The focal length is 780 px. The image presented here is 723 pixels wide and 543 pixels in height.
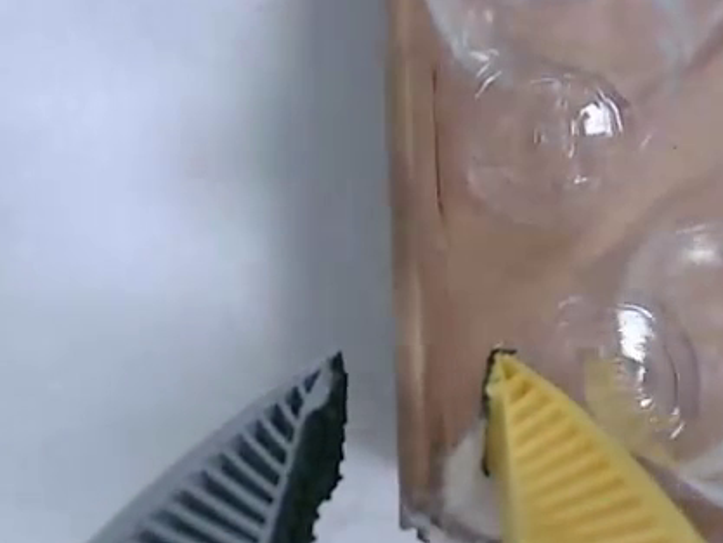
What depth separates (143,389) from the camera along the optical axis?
184 mm

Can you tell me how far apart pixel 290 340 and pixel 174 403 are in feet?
0.099

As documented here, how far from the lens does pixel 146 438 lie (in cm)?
18.2

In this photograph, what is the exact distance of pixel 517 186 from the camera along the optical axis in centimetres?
15.1

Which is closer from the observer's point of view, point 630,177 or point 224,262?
point 630,177

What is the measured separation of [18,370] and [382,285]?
0.088m

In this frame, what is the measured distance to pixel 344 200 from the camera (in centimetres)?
18.3

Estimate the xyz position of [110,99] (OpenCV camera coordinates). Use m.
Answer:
(-0.062, -0.042, 0.196)

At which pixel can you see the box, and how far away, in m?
(410,158), 0.141 m

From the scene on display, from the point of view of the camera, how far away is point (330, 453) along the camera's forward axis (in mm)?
120

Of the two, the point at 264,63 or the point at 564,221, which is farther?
the point at 264,63

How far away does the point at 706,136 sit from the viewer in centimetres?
16.3

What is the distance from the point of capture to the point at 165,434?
181mm

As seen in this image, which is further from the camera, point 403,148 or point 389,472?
point 389,472

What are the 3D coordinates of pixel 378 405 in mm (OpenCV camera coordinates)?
(4, 30, 175)

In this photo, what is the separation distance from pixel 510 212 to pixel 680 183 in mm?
36

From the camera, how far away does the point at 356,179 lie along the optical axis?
0.183m

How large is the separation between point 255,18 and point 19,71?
61 mm
